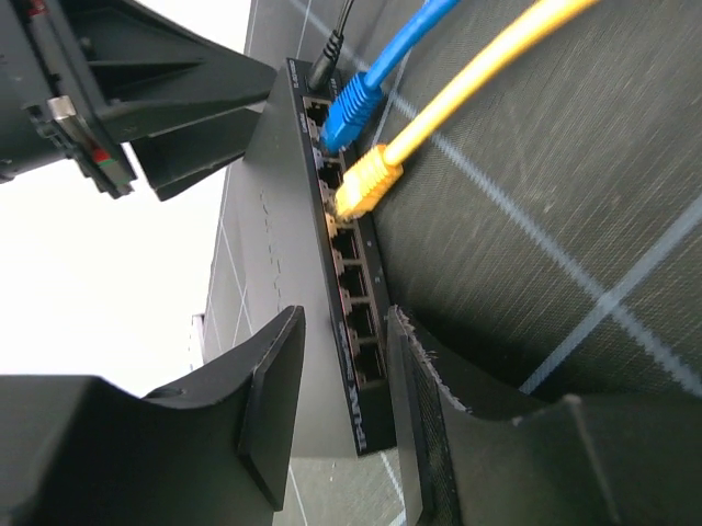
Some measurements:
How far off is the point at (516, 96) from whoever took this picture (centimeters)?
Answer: 10.6 cm or so.
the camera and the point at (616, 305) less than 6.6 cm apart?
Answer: no
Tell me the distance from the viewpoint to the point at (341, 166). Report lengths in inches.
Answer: Its depth is about 6.6 in.
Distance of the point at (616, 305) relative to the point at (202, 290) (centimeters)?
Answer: My estimate is 53.9 cm.
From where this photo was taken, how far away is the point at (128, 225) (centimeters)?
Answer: Approximately 45.9 cm.
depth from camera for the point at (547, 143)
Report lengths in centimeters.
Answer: It's roughly 9.9 cm from the lens.
